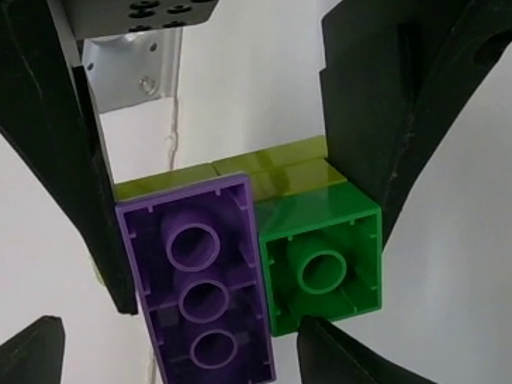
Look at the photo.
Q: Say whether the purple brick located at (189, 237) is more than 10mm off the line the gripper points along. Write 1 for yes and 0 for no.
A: 1
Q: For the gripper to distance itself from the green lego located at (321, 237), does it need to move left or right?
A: left
